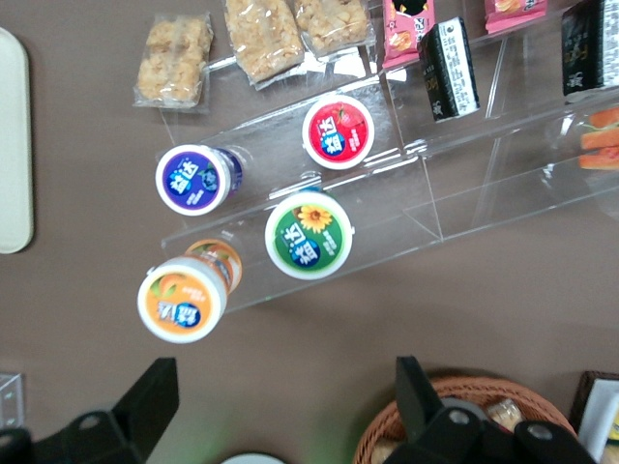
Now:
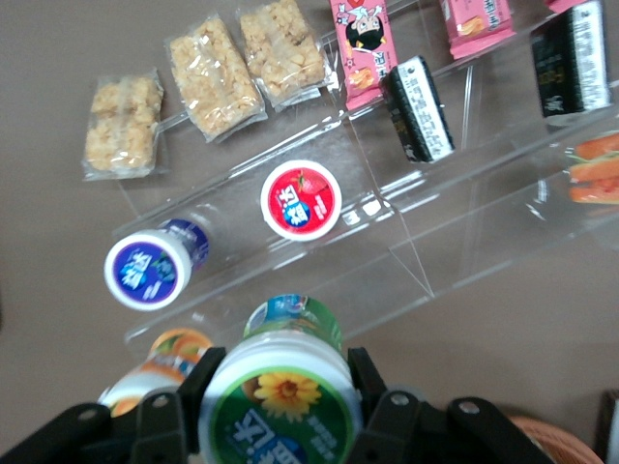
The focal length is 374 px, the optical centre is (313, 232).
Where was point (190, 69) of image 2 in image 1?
[242, 15]
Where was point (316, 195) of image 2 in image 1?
[352, 129]
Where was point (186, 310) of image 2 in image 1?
[217, 226]
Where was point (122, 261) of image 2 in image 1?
[172, 167]
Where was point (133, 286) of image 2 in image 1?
[179, 191]
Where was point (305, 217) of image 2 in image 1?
[339, 148]
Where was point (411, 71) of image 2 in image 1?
[450, 30]
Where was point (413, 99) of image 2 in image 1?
[448, 56]
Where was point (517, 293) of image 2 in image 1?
[517, 267]
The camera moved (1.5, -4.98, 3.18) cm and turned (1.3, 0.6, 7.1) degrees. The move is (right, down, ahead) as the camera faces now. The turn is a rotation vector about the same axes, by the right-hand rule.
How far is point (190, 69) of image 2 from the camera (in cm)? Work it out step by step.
In image 1: (242, 15)
Lens distortion: small
With the camera's turn undone = (242, 15) rotated by (-1.3, -0.6, -7.1) degrees = (213, 36)
Shift in y = 36 − 69 = -33 px
Pixels from centre = 36 − 232 = -196 px
Depth = (focal length × move down − pixels from centre × move ahead) ÷ shift = (374 × (-4.98) − (-196) × 3.18) ÷ (-33) = (-1862.52 − (-623.28)) ÷ (-33) = -1239.24 ÷ (-33) = 37.6 cm
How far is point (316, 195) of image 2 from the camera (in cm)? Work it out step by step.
In image 1: (352, 129)
Lens distortion: small
With the camera's turn undone = (352, 129) rotated by (-1.3, -0.6, -7.1) degrees = (335, 134)
Shift in y = 134 − 195 = -61 px
Pixels from centre = 134 − 232 = -98 px
Depth = (focal length × move down − pixels from centre × move ahead) ÷ shift = (374 × (-4.98) − (-98) × 3.18) ÷ (-61) = (-1862.52 − (-311.64)) ÷ (-61) = -1550.88 ÷ (-61) = 25.4 cm
